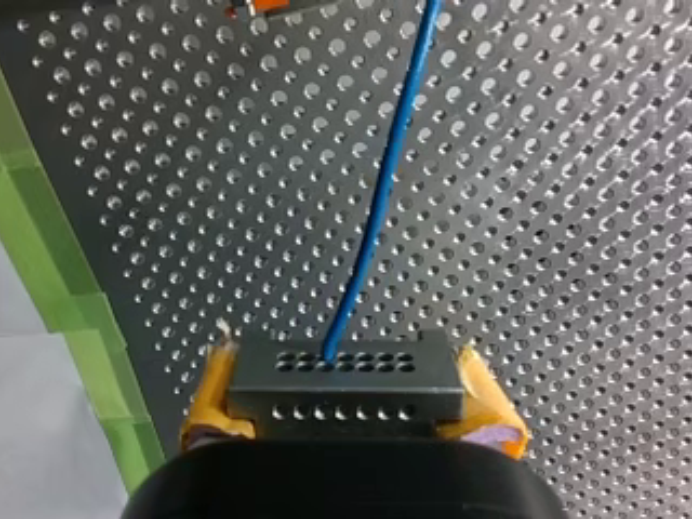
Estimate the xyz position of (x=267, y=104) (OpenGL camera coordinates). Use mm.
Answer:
(-46, 91, -385)

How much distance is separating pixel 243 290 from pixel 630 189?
10.07 inches

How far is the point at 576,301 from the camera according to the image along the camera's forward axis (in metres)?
0.438

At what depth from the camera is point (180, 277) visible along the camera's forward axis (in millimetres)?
441

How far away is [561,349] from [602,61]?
19.2 cm

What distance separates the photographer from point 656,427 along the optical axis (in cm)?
48.4

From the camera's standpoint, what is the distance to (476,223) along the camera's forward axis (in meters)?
0.418

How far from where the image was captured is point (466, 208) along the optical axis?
1.346 feet

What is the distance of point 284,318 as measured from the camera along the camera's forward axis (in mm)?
450

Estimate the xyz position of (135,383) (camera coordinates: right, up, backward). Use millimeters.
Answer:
(-156, -92, -478)

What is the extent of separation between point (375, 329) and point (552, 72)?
198mm

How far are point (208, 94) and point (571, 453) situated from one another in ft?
1.213

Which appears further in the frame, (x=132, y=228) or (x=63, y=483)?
(x=63, y=483)

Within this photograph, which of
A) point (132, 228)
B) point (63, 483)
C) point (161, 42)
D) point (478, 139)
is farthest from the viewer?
point (63, 483)

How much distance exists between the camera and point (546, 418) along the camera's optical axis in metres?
0.487

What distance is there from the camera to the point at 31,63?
1.240ft

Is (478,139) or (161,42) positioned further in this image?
(478,139)
